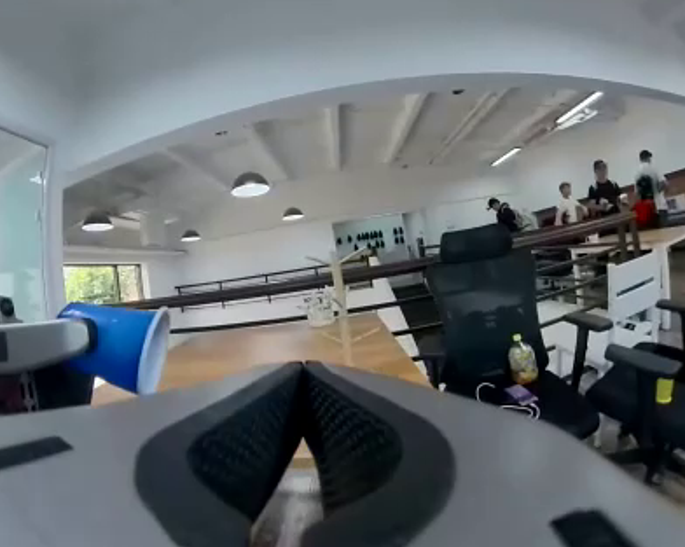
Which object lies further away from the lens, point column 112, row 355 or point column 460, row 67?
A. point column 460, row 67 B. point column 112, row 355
A.
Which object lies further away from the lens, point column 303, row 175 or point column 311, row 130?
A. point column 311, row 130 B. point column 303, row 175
B.
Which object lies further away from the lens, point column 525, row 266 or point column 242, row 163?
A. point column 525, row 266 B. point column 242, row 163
B.
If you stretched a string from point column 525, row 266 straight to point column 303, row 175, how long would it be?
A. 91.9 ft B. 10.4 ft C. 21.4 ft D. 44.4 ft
C.
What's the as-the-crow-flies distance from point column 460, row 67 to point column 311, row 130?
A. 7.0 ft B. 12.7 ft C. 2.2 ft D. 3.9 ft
B.
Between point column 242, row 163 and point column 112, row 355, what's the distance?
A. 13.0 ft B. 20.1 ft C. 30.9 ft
B.
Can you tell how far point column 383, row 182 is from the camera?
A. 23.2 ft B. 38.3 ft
A.
